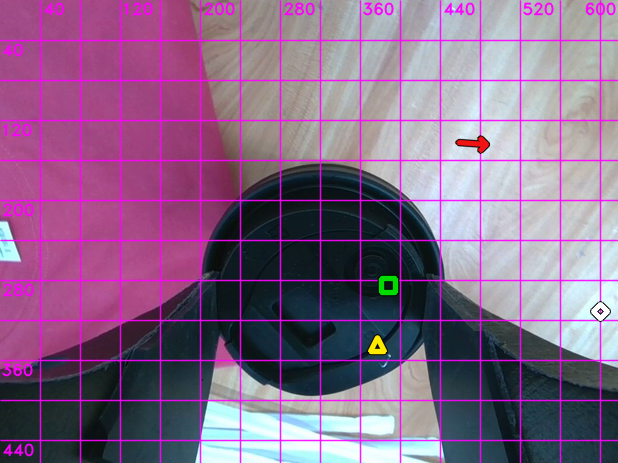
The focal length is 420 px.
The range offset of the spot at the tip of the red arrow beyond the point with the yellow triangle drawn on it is 0.079 metres.
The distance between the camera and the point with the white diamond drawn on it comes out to 0.255 metres.
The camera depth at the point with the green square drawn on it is 0.137 metres.
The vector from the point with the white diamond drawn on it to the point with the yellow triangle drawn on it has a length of 0.195 metres.
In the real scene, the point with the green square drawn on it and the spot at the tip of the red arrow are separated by 0.130 metres, point to point.
